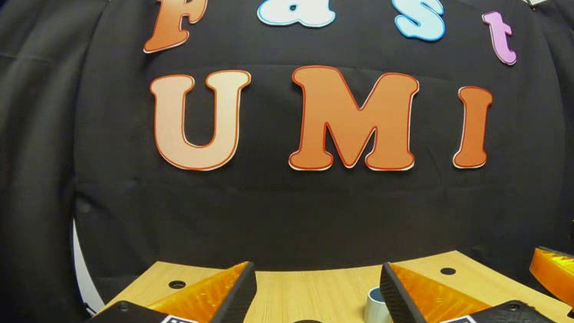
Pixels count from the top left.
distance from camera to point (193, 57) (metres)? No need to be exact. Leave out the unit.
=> 0.65
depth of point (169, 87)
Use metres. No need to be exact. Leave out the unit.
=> 0.66
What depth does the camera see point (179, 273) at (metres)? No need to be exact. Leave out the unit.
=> 0.68
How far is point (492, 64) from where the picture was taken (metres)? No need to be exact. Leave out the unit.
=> 0.59
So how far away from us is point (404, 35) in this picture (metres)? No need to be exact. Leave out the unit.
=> 0.62
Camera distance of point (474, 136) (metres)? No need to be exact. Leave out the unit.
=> 0.64
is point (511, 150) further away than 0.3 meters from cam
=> yes
